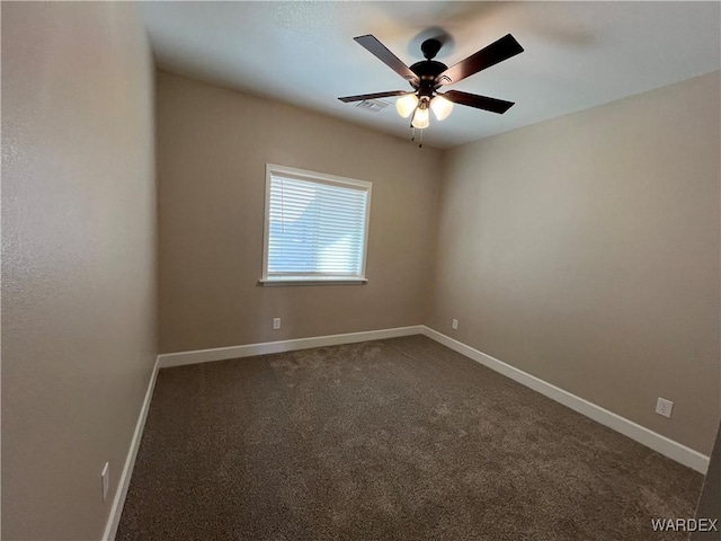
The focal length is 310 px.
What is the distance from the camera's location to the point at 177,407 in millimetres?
2328

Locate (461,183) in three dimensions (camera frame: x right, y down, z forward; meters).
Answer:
(1.28, -1.11, 3.94)

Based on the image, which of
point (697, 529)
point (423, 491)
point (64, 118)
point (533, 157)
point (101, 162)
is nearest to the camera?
point (697, 529)

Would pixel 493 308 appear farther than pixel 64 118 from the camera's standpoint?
Yes

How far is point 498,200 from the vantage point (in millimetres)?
3443

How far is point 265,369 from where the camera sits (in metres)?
3.04

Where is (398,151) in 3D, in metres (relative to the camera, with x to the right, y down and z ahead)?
(0.47, -1.50, 3.89)

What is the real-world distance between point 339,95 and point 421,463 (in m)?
2.99

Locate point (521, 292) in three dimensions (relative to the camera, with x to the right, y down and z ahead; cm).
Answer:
(165, 23, 319)

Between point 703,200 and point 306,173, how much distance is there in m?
3.19

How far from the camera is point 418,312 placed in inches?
173

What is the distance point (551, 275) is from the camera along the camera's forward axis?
2914 millimetres

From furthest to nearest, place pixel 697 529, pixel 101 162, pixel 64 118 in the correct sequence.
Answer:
pixel 101 162
pixel 64 118
pixel 697 529

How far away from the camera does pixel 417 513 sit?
5.20ft

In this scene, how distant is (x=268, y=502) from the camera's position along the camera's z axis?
1585 millimetres

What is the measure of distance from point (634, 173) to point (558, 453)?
215 cm

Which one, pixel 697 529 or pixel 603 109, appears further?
pixel 603 109

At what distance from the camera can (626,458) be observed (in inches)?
83.9

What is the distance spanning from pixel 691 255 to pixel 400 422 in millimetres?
2333

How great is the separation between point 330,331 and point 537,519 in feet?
8.43

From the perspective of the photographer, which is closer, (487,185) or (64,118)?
(64,118)

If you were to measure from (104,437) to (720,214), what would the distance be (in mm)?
3571

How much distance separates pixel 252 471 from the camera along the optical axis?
177 centimetres
